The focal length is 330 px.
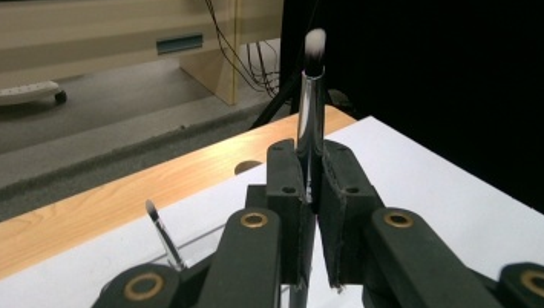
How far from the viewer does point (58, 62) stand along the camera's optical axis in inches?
46.35

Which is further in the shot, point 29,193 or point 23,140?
point 23,140

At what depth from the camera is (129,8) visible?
1.220 metres

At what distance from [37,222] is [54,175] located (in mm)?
1056

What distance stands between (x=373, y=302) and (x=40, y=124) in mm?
1797

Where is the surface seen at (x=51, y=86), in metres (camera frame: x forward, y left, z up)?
(1.576, 1.054, 0.323)

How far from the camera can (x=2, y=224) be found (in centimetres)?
36.9

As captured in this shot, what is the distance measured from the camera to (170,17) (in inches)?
52.72

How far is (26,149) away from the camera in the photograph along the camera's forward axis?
4.483 feet

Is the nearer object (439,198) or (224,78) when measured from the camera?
(439,198)

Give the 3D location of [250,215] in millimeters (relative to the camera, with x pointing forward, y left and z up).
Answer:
(72, 5, -13)

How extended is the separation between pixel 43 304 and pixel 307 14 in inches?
52.20

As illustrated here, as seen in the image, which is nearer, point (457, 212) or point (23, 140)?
point (457, 212)

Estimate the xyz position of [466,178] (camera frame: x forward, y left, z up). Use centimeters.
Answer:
(48.1, -28.3, -3.5)

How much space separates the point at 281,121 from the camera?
592 millimetres

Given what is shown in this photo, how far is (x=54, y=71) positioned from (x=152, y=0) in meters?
0.440

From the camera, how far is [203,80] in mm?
1935

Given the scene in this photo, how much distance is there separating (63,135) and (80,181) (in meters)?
0.335

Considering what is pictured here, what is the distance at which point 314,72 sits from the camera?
0.275ft

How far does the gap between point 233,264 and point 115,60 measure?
1.440m

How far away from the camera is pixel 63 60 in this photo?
3.879 ft

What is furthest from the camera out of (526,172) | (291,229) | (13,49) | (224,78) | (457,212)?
(224,78)

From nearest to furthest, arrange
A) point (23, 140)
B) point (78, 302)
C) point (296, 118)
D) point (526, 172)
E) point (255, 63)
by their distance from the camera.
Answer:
point (78, 302) → point (296, 118) → point (526, 172) → point (23, 140) → point (255, 63)
